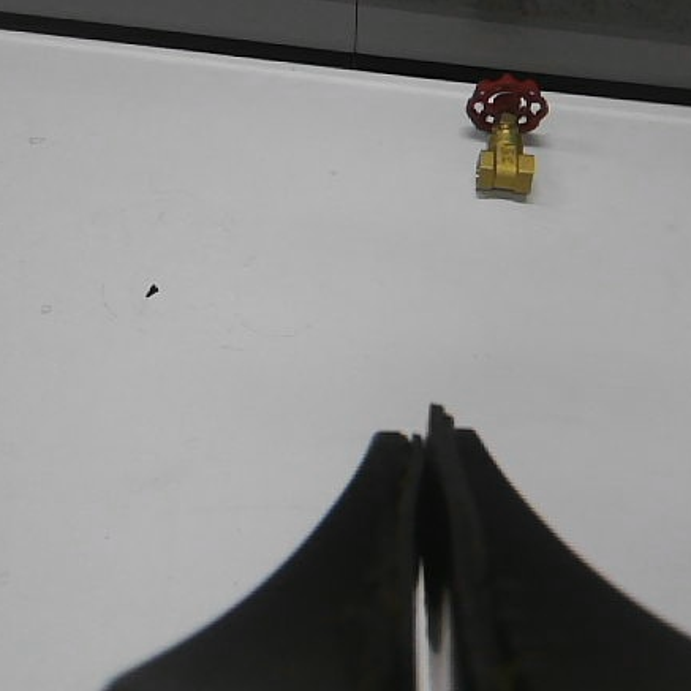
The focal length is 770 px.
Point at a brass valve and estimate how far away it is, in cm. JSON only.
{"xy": [506, 108], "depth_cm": 49.8}
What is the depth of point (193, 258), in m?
0.427
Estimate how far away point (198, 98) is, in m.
0.519
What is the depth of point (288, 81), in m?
0.542
